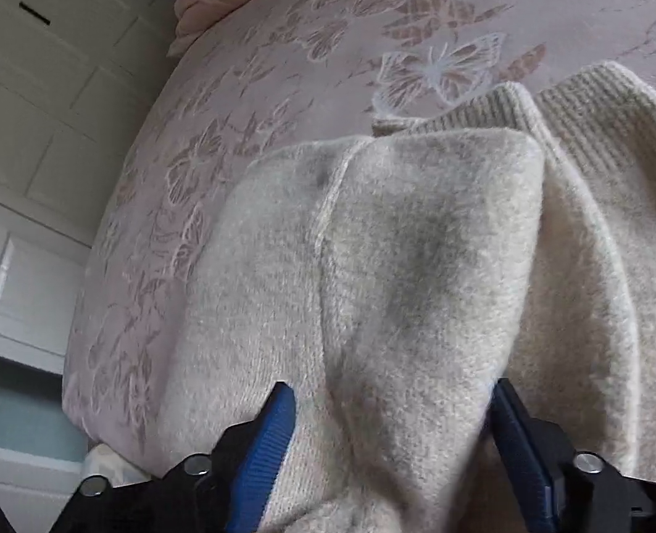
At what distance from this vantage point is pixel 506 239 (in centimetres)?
10.5

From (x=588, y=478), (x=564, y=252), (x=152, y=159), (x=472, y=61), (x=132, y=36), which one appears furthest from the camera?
(x=132, y=36)

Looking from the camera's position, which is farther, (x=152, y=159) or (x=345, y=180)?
(x=152, y=159)

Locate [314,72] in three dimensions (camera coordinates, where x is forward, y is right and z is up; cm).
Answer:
(32.4, -1.9, 18.1)

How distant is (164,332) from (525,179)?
0.285 meters

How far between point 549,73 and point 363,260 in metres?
0.154

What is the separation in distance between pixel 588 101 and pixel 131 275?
1.442ft

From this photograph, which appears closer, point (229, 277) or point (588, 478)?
point (588, 478)

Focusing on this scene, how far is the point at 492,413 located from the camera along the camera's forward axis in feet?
0.307

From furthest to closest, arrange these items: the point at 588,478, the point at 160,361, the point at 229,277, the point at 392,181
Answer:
the point at 160,361
the point at 229,277
the point at 392,181
the point at 588,478

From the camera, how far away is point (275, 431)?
100 millimetres

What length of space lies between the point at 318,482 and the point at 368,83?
25.5 cm

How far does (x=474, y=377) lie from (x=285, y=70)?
37.6 centimetres

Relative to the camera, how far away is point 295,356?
13.3 centimetres

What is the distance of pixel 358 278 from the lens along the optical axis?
13.1cm

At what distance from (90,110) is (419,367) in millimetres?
1600

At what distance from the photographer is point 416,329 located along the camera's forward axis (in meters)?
0.107

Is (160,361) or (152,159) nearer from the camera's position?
(160,361)

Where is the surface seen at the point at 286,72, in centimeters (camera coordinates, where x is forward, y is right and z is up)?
(36.4, -5.0, 20.3)

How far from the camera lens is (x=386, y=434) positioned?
0.099 m

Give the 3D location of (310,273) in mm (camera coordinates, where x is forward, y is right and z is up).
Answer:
(142, -6, -3)

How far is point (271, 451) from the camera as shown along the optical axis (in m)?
0.095

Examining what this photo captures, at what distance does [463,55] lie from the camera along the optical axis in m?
0.213
